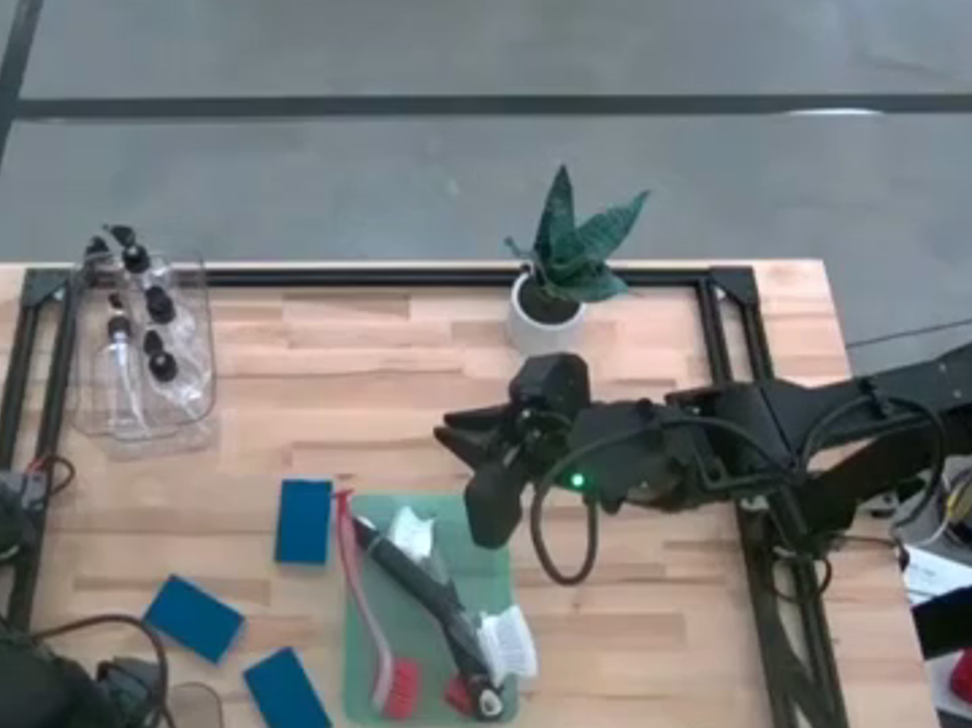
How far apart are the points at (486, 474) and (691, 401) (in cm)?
15.8
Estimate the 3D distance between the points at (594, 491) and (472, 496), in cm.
9.8
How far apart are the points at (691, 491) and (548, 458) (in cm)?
10.5
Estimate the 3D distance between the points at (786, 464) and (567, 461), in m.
0.150
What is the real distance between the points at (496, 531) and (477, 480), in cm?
4.2
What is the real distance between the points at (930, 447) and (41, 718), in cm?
76.4
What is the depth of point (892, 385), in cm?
61.9
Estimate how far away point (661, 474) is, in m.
0.561
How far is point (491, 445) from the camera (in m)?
0.672
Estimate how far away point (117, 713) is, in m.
0.769
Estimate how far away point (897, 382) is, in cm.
62.0
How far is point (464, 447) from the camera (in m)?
0.711
